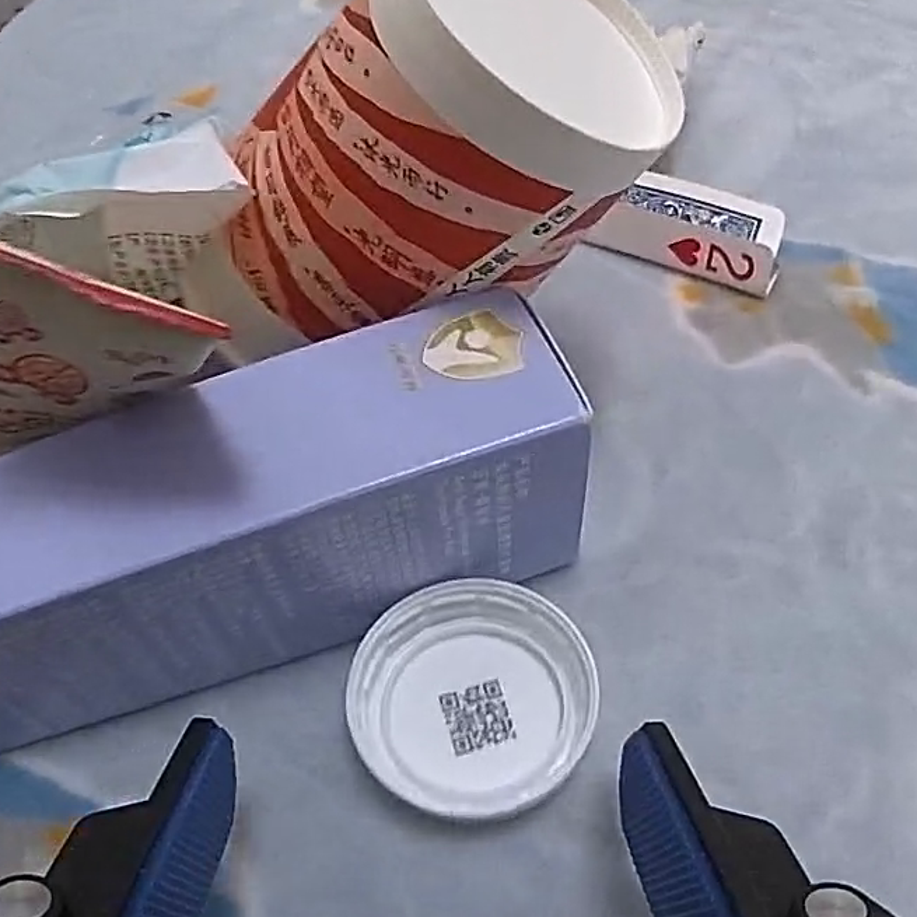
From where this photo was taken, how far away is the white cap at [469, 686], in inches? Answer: 6
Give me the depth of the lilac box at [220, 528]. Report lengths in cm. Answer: 12
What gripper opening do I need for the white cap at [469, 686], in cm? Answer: 4
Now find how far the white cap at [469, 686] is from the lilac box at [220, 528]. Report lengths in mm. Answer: 54
